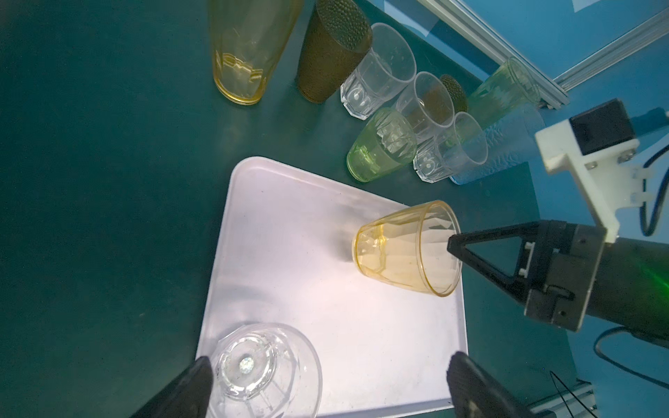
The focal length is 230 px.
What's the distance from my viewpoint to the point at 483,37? Approximately 0.515 m.
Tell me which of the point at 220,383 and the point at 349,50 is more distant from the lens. The point at 349,50.
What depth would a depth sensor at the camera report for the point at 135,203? Approximately 0.218 m.
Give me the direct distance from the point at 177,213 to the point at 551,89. Approximately 0.929 m.
